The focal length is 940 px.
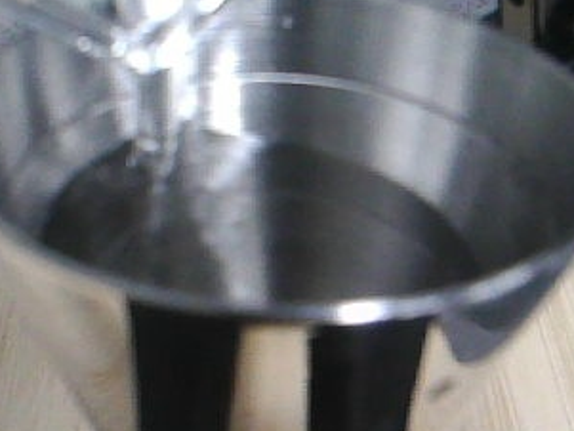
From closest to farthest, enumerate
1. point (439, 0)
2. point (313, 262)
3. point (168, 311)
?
point (168, 311) → point (313, 262) → point (439, 0)

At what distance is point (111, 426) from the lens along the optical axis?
0.229ft

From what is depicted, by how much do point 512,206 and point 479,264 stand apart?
0.033ft

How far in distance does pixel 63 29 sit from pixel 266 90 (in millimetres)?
32

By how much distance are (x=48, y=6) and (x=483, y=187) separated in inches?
1.98

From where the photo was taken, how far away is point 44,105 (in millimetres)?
81

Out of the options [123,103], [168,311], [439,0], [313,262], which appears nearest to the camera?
[168,311]

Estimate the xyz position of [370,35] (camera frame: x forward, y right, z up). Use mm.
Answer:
(104, 9, 20)

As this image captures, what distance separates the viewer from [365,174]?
110 mm

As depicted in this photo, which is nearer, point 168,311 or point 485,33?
point 168,311

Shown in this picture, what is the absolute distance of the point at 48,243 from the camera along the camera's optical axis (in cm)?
7.9

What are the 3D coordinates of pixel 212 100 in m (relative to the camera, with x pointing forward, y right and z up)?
(0.100, -0.008, 0.012)

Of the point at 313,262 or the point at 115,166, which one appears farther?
the point at 313,262

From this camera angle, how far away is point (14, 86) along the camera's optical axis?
0.08m

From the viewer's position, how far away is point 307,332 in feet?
0.19

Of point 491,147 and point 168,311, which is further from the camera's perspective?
point 491,147

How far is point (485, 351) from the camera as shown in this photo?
6.9cm

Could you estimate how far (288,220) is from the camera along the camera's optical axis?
108 mm

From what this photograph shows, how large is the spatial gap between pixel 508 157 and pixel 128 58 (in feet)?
0.13

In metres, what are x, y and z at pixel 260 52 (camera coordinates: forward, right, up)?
(0.102, -0.003, 0.017)

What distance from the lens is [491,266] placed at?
0.10 m
